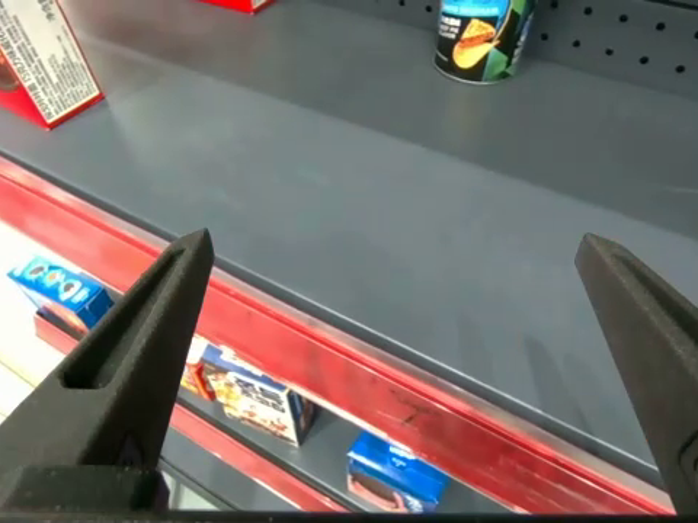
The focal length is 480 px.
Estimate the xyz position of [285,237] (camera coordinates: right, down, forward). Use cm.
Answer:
(-3.6, -1.4, 27.7)

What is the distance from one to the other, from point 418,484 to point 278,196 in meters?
0.291

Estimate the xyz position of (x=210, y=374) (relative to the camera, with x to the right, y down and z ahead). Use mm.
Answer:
(-149, 122, 518)

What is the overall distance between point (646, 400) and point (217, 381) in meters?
0.484

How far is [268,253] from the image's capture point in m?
0.271

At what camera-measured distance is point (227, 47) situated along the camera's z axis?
40.2 cm

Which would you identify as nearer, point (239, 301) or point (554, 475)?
point (554, 475)

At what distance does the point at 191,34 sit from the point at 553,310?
374 mm

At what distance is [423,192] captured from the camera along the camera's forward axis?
298 millimetres

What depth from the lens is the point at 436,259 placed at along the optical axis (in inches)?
10.58

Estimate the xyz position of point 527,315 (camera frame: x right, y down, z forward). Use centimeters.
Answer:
(9.4, 2.9, 24.6)

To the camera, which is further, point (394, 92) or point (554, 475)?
point (394, 92)

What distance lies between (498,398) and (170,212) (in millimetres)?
211

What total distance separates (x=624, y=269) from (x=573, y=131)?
0.873 ft

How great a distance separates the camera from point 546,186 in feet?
0.987

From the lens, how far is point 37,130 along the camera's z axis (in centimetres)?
33.6

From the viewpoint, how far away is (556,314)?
0.246 m

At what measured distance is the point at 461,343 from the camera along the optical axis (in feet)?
0.777

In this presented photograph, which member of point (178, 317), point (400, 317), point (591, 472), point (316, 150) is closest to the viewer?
point (178, 317)

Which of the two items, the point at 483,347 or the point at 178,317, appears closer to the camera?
the point at 178,317

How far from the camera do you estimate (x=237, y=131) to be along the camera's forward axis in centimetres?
33.2

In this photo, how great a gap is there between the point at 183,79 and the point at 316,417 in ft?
1.241

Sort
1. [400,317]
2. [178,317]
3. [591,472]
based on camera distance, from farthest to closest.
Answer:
[400,317] → [591,472] → [178,317]
